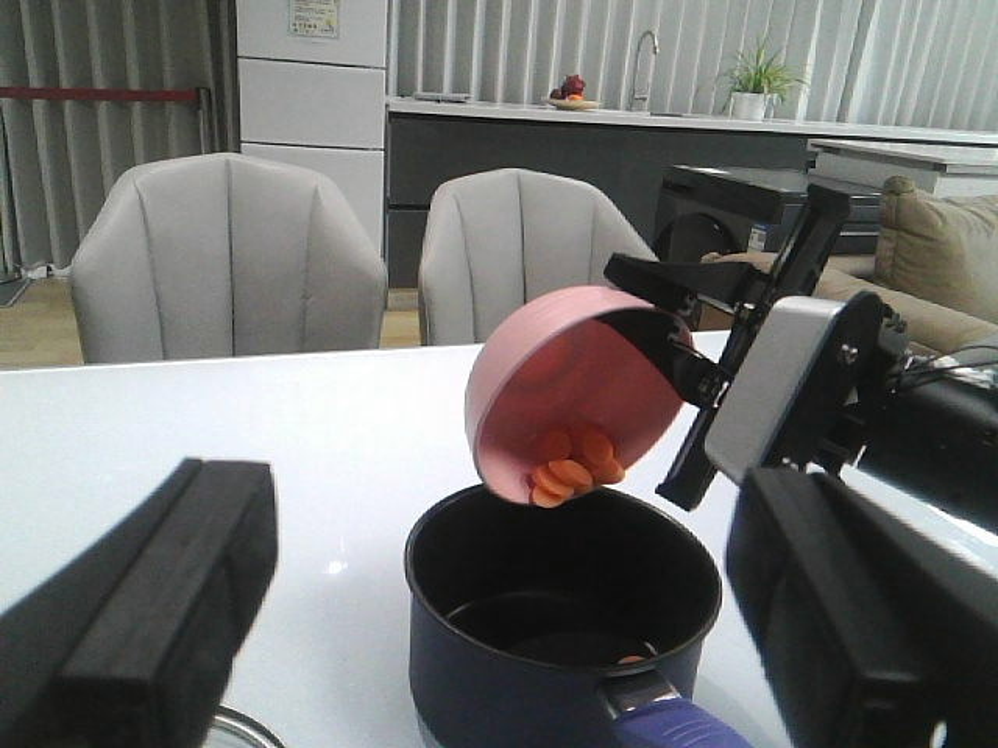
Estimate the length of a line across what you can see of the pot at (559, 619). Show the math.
Physical span: about 15.6 cm
Edges: (410, 617), (714, 617)
Apparent span = 714 - 410 = 304 px
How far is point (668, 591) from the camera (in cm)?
46.4
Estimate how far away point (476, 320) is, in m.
1.412
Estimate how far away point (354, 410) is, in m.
0.795
